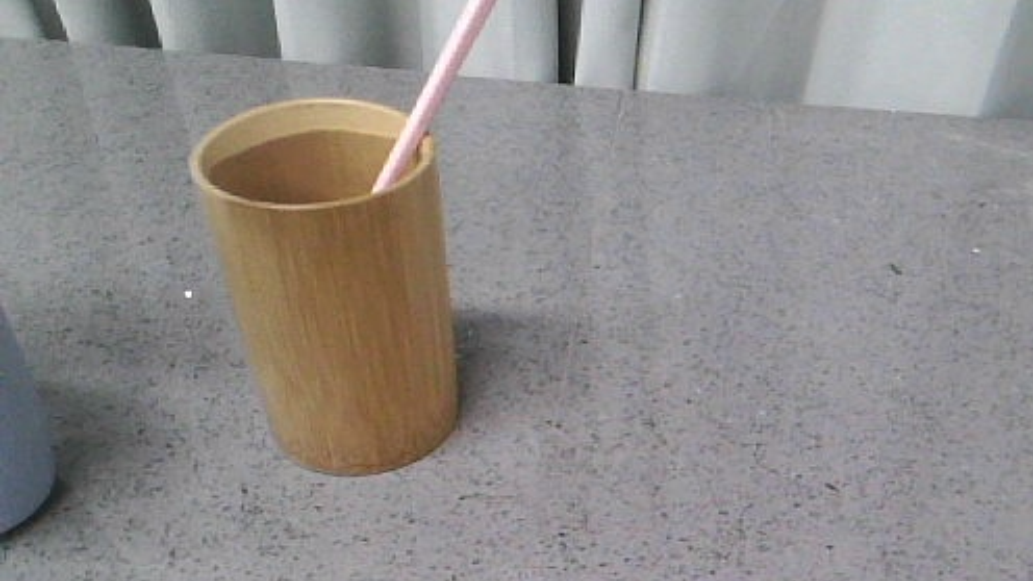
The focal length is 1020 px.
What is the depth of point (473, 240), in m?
0.55
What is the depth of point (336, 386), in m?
0.39
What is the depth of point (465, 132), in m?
0.64
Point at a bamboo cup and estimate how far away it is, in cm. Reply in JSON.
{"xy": [336, 265], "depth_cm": 34.8}
